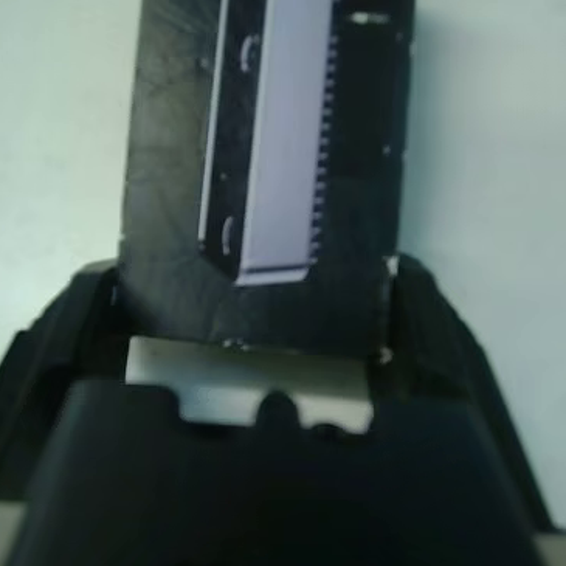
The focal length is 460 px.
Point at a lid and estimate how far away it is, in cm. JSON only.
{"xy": [264, 118], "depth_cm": 9.4}
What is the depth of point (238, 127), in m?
0.094
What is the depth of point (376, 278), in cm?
9.1
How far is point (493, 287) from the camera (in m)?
0.111
